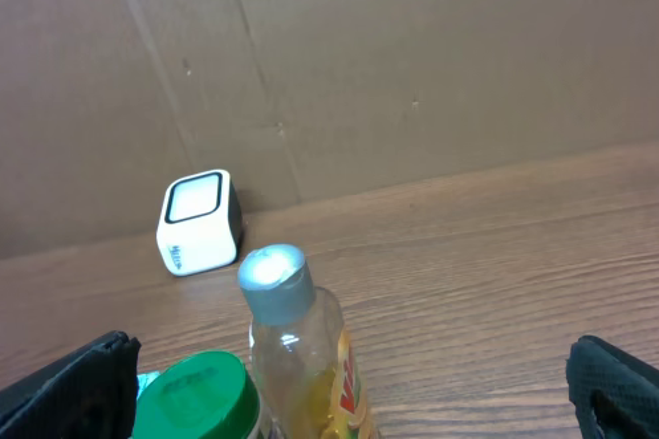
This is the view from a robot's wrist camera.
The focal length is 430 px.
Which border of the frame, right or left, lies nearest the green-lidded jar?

left

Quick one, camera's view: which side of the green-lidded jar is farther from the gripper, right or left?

left

